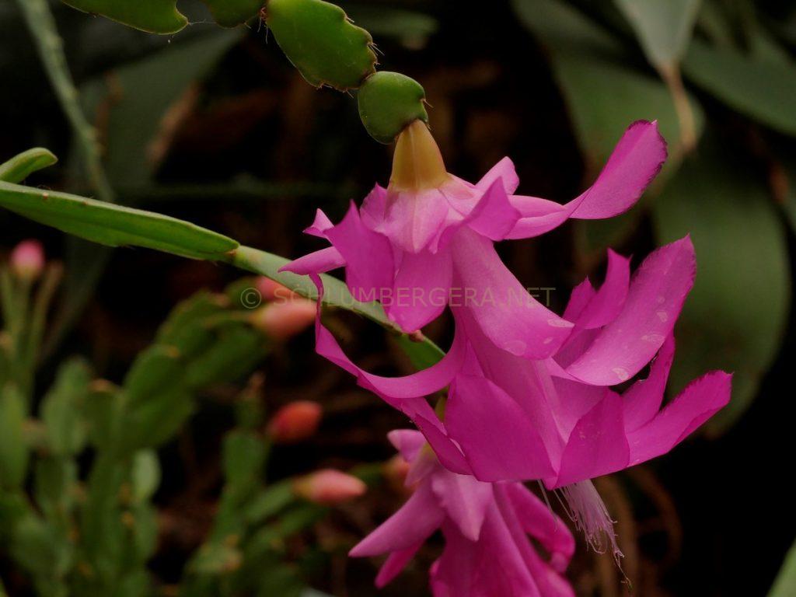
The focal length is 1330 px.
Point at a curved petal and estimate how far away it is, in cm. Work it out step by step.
Pixel: (605, 187)
Edges: (513, 238), (665, 144)
Apparent size = sqrt((665 - 513)^2 + (238 - 144)^2) = 179 px
Actual size: about 2.6 cm
Depth = focal length * actual size / apparent size = 1330 * 2.6 / 179 = 19.3 cm
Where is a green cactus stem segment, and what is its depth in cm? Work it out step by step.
Pixel: (390, 104)
Edges: (364, 127), (417, 81)
Apparent size = sqrt((417 - 364)^2 + (127 - 81)^2) = 70 px
Actual size: about 1.0 cm
Depth = focal length * actual size / apparent size = 1330 * 1.0 / 70 = 19.0 cm
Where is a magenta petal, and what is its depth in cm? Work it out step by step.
Pixel: (640, 319)
Edges: (594, 384), (693, 245)
Apparent size = sqrt((693 - 594)^2 + (384 - 245)^2) = 171 px
Actual size: about 2.5 cm
Depth = focal length * actual size / apparent size = 1330 * 2.5 / 171 = 19.4 cm
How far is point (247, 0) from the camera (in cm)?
20.6
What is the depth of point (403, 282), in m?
0.19
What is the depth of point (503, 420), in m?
0.18
